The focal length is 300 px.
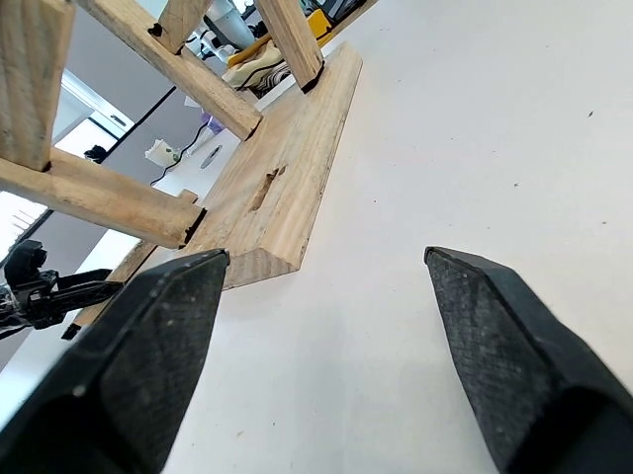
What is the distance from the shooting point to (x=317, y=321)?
0.139 m

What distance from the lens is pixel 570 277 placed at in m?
0.085

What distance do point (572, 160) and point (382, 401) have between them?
0.109 meters

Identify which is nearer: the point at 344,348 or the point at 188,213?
the point at 344,348

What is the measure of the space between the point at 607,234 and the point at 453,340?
0.055 metres

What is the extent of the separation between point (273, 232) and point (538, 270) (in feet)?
0.415

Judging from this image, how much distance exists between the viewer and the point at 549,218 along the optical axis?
0.101m

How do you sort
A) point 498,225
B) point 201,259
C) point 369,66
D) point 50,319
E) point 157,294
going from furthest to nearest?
point 50,319, point 369,66, point 498,225, point 201,259, point 157,294

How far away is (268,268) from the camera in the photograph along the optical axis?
179 millimetres

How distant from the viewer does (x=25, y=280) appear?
14.53 inches

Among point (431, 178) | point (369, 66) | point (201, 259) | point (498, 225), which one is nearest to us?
point (201, 259)

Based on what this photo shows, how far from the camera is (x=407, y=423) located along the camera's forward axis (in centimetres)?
9.0

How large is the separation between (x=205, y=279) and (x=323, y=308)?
7.1 cm

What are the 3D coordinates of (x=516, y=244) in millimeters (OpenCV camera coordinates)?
(66, 0, 102)

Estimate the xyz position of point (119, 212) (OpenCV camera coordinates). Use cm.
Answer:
(-18.5, -3.0, 27.2)

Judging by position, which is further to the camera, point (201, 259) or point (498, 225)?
point (498, 225)

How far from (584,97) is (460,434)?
0.447 ft

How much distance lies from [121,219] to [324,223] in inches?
8.13

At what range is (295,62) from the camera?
0.293 m

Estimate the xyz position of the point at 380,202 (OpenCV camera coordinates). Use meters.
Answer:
(0.030, -0.023, 0.160)

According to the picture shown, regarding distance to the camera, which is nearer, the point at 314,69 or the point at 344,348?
the point at 344,348

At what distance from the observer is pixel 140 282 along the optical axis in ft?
0.222

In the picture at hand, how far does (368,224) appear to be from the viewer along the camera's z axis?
15.6 cm
